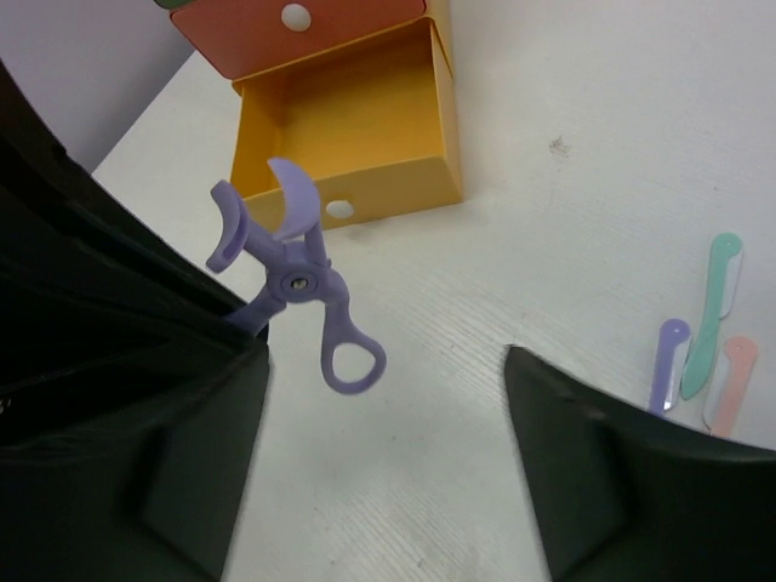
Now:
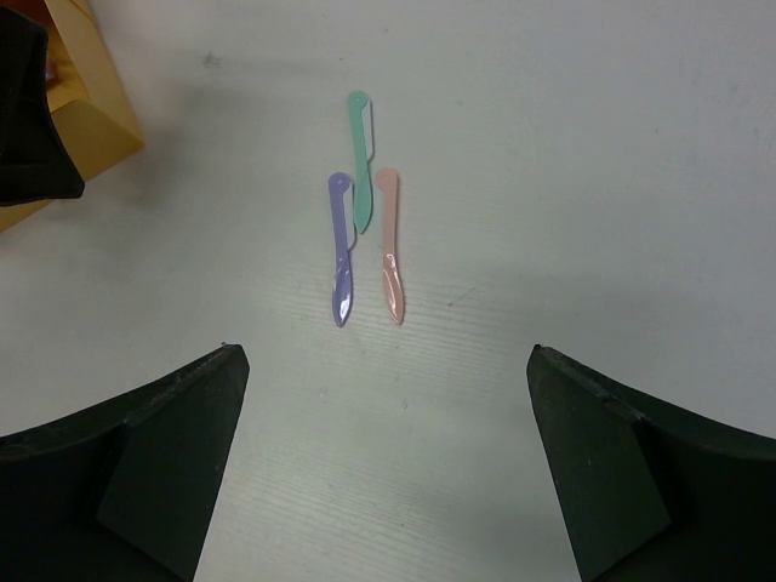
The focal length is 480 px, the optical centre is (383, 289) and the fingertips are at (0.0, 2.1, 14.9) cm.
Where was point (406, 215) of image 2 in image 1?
[753, 403]
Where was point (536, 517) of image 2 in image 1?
out of view
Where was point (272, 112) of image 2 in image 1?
[613, 221]
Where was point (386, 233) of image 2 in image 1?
[720, 413]
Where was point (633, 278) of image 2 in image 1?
out of view
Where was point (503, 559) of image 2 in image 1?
out of view
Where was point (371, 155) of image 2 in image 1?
[726, 313]
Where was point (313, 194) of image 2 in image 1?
[636, 332]
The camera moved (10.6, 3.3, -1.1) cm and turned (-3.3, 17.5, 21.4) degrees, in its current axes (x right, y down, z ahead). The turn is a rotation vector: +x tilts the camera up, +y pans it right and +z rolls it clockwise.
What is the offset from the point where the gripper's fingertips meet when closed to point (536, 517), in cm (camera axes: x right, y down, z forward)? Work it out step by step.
In image 1: out of view, so can't triangulate
Depth by eye: about 26.4 cm
Right of the camera: about 8.5 cm
Down from the camera: about 12.7 cm
From the fingertips = (right, down, depth) - fingertips = (8.5, 12.7, 26.4) - (0.0, 2.1, 14.9) = (8.5, 10.6, 11.5) cm
Between the fingers? no
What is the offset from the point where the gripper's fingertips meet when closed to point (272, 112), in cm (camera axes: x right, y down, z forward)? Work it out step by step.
In image 1: (613, 221)
Lens distortion: small
Corrected for the turn = (613, 221) rotated by (3.3, -17.5, -21.4) degrees = (415, 151)
Disparity in x = 415 - 272 = 143 px
Pixels from centre = 415 - 383 = 32 px
Depth = (focal length * move right - pixels from centre * move ahead) / disparity = (480 * 10.6 - 32 * (-1.1)) / 143 = (5088 - (-35.2)) / 143 = 5123.2 / 143 = 35.8 cm
Right of the camera: about -8.4 cm
Down from the camera: about -13.4 cm
From the fingertips = (right, down, depth) - fingertips = (-8.4, -13.4, 35.8) - (0.0, 2.1, 14.9) = (-8.4, -15.5, 20.9) cm
Between the fingers? no
